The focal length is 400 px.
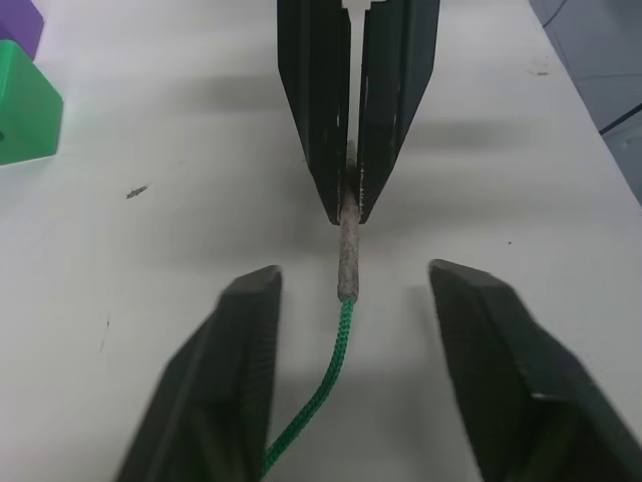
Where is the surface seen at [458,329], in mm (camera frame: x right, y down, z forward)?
(28, 18, 79)

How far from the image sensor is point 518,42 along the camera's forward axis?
16.0 centimetres

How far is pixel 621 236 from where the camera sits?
0.117m

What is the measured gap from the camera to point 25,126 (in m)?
0.134

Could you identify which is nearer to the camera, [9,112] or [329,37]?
[329,37]

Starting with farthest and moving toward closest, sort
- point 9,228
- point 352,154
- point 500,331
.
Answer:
1. point 9,228
2. point 352,154
3. point 500,331

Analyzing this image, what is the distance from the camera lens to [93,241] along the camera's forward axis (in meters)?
0.127

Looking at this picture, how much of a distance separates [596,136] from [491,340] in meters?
0.109

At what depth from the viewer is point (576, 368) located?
0.202ft

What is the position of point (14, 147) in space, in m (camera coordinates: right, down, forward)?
(-0.110, -0.033, 0.139)

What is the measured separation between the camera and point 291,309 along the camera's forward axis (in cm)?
11.0

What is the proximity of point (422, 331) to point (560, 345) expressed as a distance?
0.044 meters

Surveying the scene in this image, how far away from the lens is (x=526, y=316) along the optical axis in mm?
68

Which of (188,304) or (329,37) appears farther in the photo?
(188,304)

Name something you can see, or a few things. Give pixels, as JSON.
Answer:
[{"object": "lace", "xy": [331, 373]}]

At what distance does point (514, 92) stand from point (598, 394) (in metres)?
0.120

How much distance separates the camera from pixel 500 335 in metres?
0.064
